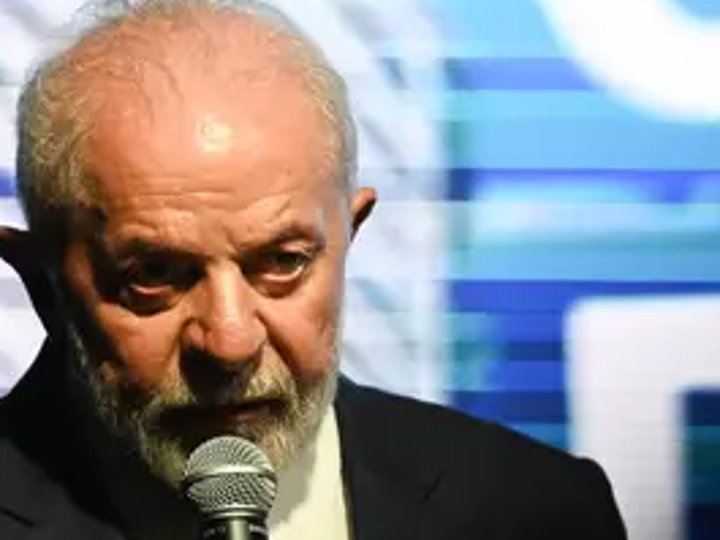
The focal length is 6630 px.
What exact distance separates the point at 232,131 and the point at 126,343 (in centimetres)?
22

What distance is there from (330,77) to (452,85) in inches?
106

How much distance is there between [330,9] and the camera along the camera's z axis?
8428 millimetres

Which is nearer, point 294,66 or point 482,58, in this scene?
point 294,66

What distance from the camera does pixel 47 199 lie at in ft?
19.3

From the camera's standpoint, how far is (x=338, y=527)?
6.03m

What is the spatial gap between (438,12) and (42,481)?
2636mm

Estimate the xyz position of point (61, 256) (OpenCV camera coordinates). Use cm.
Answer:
(-27, -1, 589)

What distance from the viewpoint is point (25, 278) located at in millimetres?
6109

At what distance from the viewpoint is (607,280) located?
8556 mm

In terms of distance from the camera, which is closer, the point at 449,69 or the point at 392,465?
the point at 392,465

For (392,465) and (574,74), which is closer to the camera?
(392,465)

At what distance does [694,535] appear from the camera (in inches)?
334

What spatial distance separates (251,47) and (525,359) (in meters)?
2.72

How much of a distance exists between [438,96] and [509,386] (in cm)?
39

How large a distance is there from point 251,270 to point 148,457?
0.69ft

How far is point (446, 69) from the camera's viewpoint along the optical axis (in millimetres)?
8533

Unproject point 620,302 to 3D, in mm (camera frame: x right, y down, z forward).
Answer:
(337, 42, 8564)

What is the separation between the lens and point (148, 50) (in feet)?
19.1

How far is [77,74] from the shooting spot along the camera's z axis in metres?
5.84

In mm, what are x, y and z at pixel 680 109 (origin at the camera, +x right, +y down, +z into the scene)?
(409, -205, 8469)
